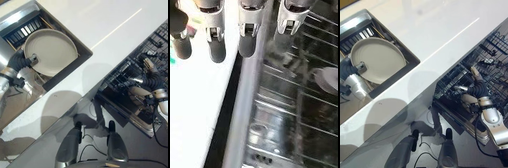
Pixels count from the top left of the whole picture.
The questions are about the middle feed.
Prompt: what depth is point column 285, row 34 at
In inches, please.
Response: 6.4 in.

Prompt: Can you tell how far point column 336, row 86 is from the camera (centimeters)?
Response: 44.8 cm.

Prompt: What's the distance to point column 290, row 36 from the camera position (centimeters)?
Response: 16.6 cm.

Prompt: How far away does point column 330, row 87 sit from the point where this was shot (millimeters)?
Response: 443 mm.

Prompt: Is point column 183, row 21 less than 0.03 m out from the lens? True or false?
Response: False.

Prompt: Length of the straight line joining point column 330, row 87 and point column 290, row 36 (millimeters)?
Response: 301 mm.

